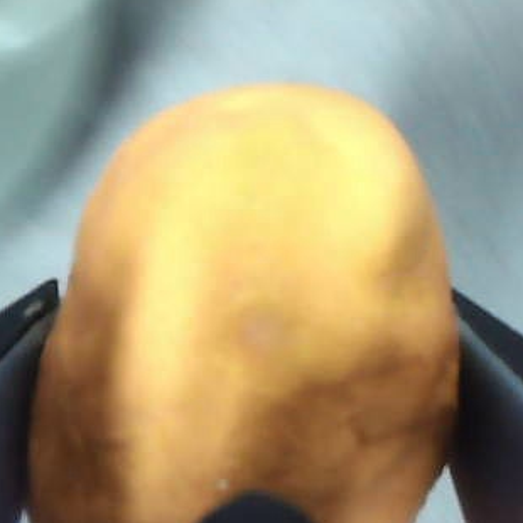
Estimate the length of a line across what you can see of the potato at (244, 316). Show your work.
Actual span ≈ 5.3 cm
Edges: (244, 86), (244, 491)
Span in pixels = 491 - 86 = 405 px
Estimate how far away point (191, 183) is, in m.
0.092
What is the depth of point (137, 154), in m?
0.103
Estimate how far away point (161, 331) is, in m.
0.085
